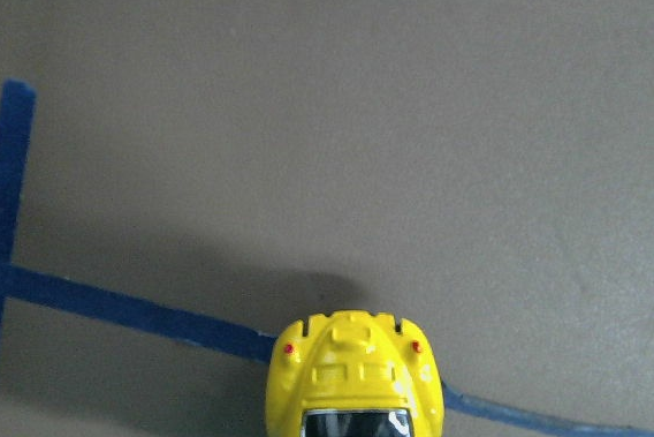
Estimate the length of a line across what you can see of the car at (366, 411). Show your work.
Actual size ≈ 4.2 cm
Opposite edges: (265, 411), (443, 411)
Size in pixels = 443 − 265 = 178 px
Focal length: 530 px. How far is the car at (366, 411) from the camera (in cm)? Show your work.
Distance from the camera = focal length × actual size ÷ size in pixels = 530 × 4.2 ÷ 178 = 12.5 cm
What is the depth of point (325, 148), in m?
0.157
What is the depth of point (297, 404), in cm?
12.2
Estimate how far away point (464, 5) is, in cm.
15.0
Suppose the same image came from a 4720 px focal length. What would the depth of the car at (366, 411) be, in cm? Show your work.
Distance from the camera = focal length × actual size ÷ size in pixels = 4720 × 4.2 ÷ 178 = 111.4 cm
